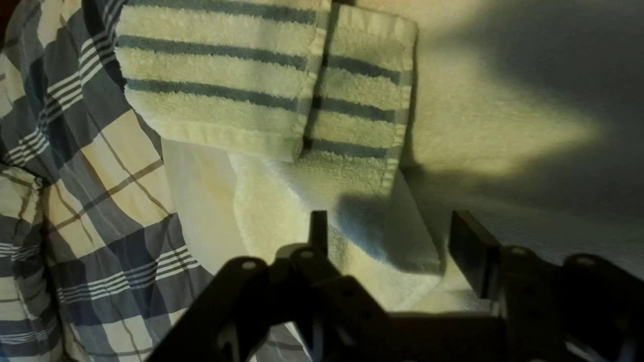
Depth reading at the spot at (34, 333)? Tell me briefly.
Depth: 82.7 cm.
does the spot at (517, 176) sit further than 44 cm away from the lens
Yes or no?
No
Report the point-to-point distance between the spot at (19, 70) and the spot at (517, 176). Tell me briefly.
74.0 cm or so.
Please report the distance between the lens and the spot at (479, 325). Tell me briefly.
I'd estimate 9.1 cm.
